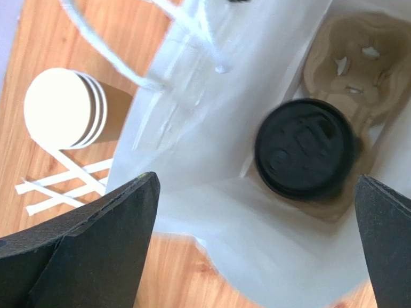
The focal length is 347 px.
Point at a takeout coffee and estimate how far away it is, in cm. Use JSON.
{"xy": [305, 148], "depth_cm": 26.5}
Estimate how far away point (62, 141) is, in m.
0.369
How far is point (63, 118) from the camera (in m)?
0.370
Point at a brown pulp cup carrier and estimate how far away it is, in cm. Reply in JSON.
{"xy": [365, 58], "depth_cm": 35.2}
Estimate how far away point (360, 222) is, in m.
0.141
